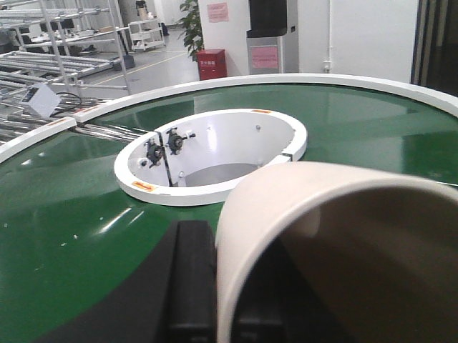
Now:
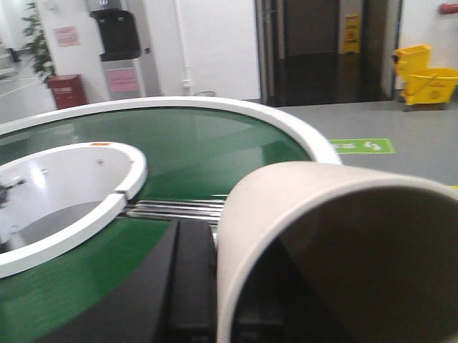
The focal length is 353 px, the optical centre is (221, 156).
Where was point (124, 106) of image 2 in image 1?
[277, 79]
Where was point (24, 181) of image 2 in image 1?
[194, 135]
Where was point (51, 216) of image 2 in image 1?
[210, 170]
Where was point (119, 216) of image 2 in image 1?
hidden
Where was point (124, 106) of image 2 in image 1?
[277, 80]
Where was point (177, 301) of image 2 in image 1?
on the gripper
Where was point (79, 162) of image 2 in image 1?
[240, 125]
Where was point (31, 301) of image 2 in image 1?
hidden
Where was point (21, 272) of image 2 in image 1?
[207, 206]
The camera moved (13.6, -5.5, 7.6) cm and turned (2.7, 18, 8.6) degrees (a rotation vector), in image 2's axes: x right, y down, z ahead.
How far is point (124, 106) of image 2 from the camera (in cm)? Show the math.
In image 1: (277, 79)
Lens distortion: small
With the camera's turn undone = (277, 79) rotated by (-2.7, -18, -8.6) degrees = (155, 97)
Parallax in x = 155 - 124 = 31 px
Pixels from centre = 155 - 221 = -66 px
Depth = (focal length * move right - pixels from centre * move ahead) / parallax = (353 * 13.6 - (-66) * 7.6) / 31 = (4800.8 - (-501.6)) / 31 = 5302.4 / 31 = 171.0 cm
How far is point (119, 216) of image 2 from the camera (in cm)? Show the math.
In image 1: hidden, so can't triangulate
Estimated depth ~ 89.4 cm
